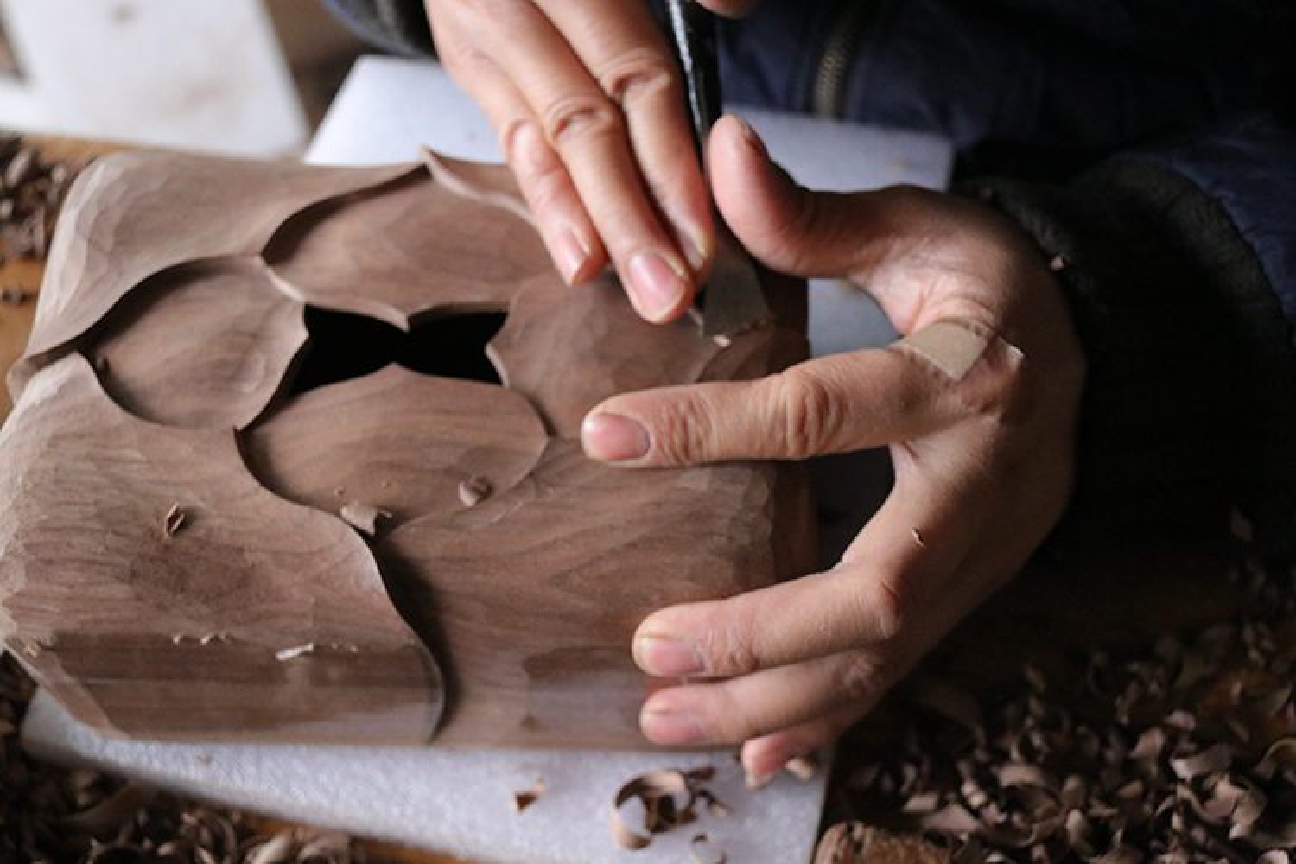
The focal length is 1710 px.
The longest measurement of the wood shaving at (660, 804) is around 2.8cm.
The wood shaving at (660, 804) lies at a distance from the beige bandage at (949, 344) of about 12.3cm.
